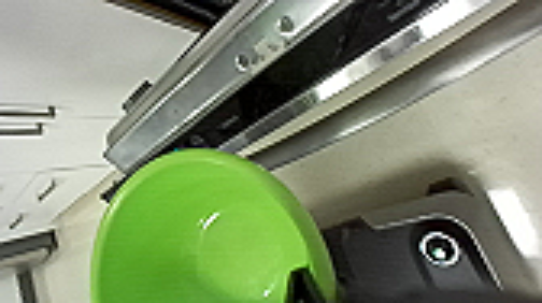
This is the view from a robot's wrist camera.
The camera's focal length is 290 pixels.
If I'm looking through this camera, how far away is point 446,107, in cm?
72.0
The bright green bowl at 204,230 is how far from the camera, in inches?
7.3
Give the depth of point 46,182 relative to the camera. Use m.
1.347
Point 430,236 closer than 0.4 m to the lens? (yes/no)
no
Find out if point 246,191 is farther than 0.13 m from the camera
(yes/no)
yes
